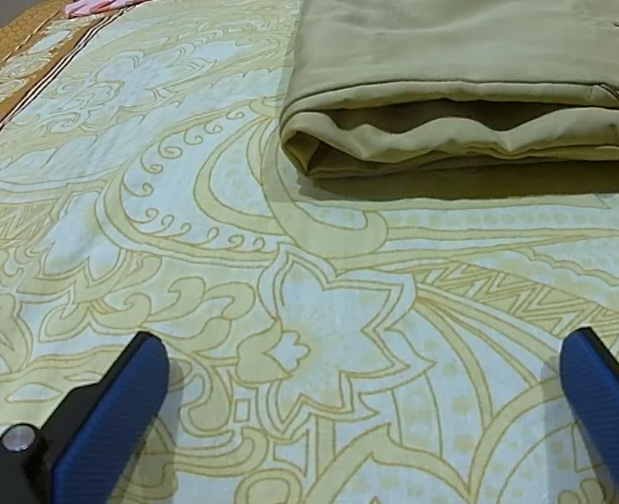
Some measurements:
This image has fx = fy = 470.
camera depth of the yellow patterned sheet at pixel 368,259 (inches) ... 6
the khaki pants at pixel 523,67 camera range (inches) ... 6
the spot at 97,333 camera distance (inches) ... 5
